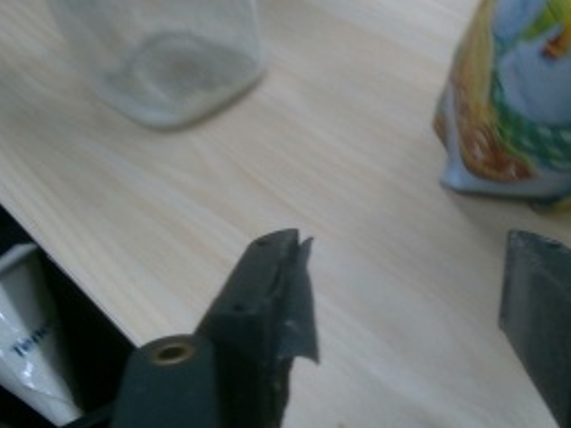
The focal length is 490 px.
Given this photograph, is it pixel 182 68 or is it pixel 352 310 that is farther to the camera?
pixel 182 68

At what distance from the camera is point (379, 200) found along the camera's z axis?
186mm

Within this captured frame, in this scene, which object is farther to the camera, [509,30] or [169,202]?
[169,202]

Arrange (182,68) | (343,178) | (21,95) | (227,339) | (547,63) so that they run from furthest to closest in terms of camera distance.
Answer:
(21,95) > (182,68) > (343,178) > (547,63) > (227,339)

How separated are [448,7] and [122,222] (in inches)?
8.25

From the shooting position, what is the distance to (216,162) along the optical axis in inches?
8.26

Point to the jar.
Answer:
[162,41]

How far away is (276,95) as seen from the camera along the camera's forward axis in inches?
9.18

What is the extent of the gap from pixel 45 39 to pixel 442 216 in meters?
0.23

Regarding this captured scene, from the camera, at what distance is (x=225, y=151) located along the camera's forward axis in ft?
0.70

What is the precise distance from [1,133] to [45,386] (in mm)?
117

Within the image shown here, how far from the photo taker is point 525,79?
0.13m

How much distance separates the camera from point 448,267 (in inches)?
6.45

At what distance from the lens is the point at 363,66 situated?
24.1cm

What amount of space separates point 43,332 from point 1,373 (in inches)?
0.92

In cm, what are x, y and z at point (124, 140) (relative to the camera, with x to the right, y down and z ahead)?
(-6.9, -3.2, 22.5)

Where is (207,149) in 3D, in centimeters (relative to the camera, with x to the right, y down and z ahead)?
(-3.2, -2.7, 21.6)

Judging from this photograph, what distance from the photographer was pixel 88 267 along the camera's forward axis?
0.18 metres
